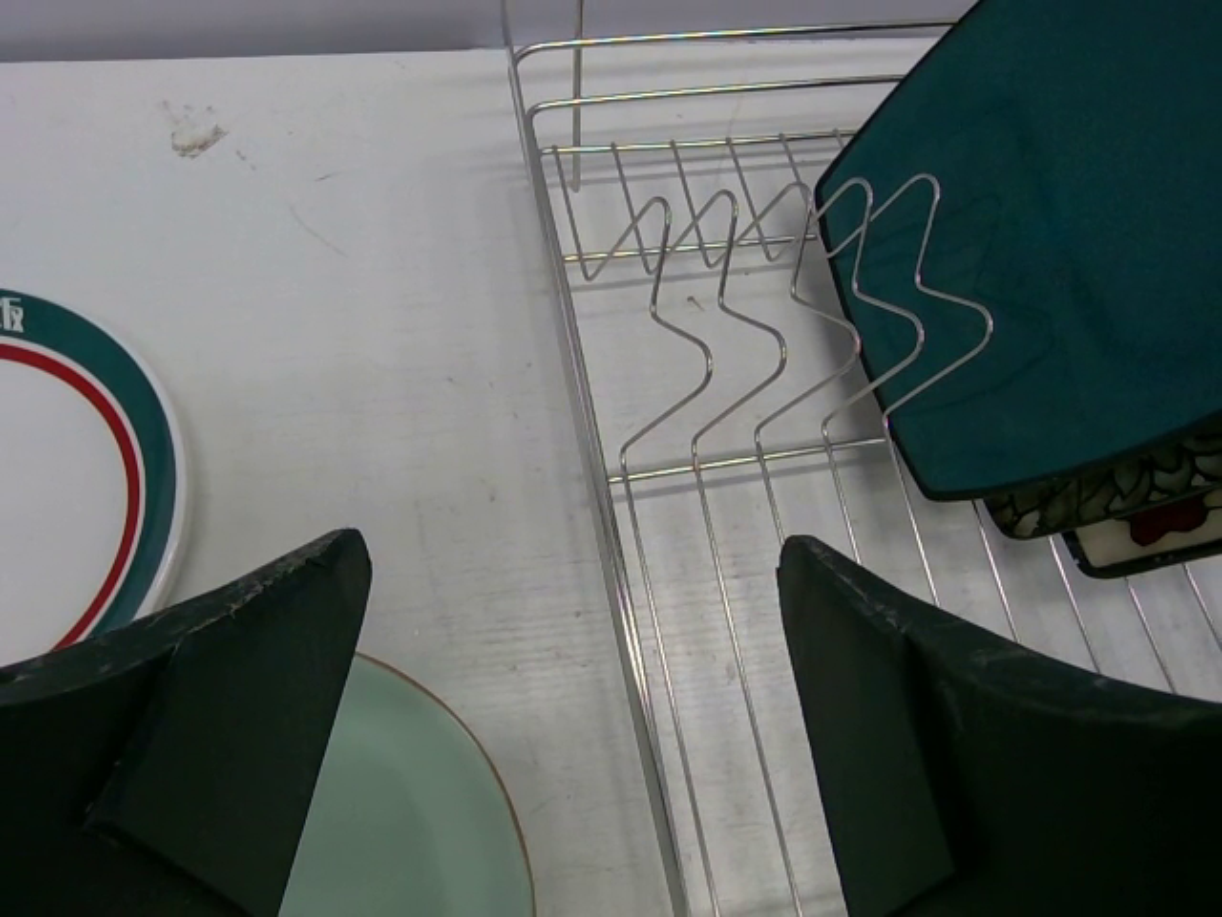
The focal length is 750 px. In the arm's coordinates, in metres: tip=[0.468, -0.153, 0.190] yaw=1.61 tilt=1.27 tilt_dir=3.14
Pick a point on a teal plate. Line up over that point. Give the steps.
Teal plate: at (413, 831)
Spot straight below the gripper: (534, 662)
Gap right in the picture ~ -0.044 m
Gap up in the picture ~ -0.063 m
Picture right, in the arm's axes = (cos(yaw), sin(yaw)) = (cos(1.61), sin(1.61)) = (-0.039, 0.999)
Picture up, in the arm's axes = (-sin(yaw), cos(yaw)) = (-0.999, -0.039)
Move = gap right * picture right + gap up * picture up = -0.044 * (-0.039, 0.999) + (-0.063) * (-0.999, -0.039) = (0.065, -0.041) m
New position = tip + move = (0.468, -0.153) + (0.065, -0.041) = (0.533, -0.194) m
Length of the move = sqrt(0.065**2 + (-0.041)**2) = 0.077 m
Lined up before the move (within 0.02 m)? 0.077 >= 0.02, so no
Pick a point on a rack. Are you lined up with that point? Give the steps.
Rack: at (732, 428)
Spot straight below the gripper: (534, 662)
Gap right in the picture ~ 0.089 m
Gap up in the picture ~ 0.108 m
Picture right, in the arm's axes = (cos(yaw), sin(yaw)) = (cos(1.61), sin(1.61)) = (-0.039, 0.999)
Picture up, in the arm's axes = (-sin(yaw), cos(yaw)) = (-0.999, -0.039)
Move = gap right * picture right + gap up * picture up = 0.089 * (-0.039, 0.999) + 0.108 * (-0.999, -0.039) = (-0.111, 0.085) m
New position = tip + move = (0.468, -0.153) + (-0.111, 0.085) = (0.357, -0.068) m
Length of the move = sqrt((-0.111)**2 + 0.085**2) = 0.140 m
Lined up (within 0.02 m)? 0.140 >= 0.02, so no
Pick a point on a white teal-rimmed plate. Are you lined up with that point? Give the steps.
White teal-rimmed plate: at (90, 444)
Spot straight below the gripper: (534, 662)
Gap right in the picture ~ -0.187 m
Gap up in the picture ~ 0.082 m
Picture right, in the arm's axes = (cos(yaw), sin(yaw)) = (cos(1.61), sin(1.61)) = (-0.039, 0.999)
Picture up, in the arm's axes = (-sin(yaw), cos(yaw)) = (-0.999, -0.039)
Move = gap right * picture right + gap up * picture up = -0.187 * (-0.039, 0.999) + 0.082 * (-0.999, -0.039) = (-0.075, -0.190) m
New position = tip + move = (0.468, -0.153) + (-0.075, -0.190) = (0.393, -0.343) m
Length of the move = sqrt((-0.075)**2 + (-0.190)**2) = 0.204 m
Lined up (within 0.02 m)? 0.204 >= 0.02, so no
